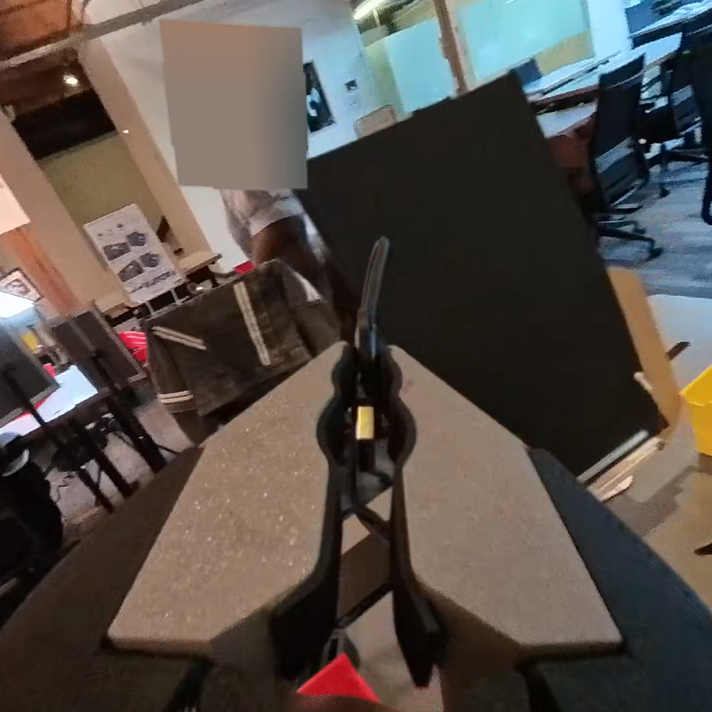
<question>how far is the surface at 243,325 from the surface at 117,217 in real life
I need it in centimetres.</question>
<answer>Around 148.2 cm</answer>
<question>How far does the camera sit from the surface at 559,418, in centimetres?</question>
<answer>Around 59.6 cm</answer>
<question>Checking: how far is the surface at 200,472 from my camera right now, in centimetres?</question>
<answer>Around 8.9 cm</answer>
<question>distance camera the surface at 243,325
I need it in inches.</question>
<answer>Around 65.5 in</answer>
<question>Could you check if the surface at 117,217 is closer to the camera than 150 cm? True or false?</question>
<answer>False</answer>
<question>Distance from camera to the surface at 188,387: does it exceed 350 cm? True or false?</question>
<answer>False</answer>
